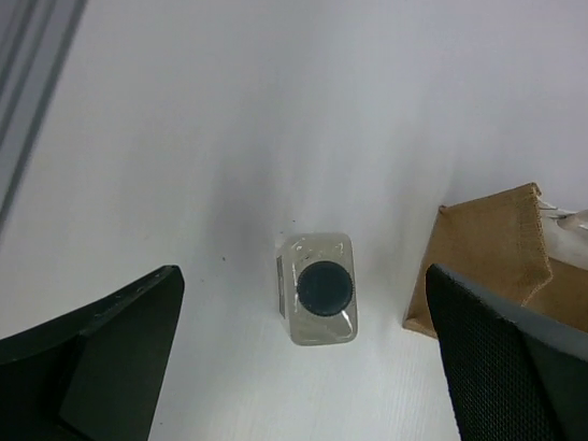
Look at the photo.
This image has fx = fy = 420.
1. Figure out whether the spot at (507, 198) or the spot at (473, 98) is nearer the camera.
spot at (507, 198)
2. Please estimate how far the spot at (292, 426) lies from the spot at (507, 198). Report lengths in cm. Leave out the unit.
29.5
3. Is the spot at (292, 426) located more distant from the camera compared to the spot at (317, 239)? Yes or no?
yes
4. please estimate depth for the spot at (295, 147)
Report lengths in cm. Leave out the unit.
45.6
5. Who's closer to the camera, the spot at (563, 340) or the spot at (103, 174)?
spot at (563, 340)
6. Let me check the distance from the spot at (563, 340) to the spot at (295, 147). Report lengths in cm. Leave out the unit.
39.3
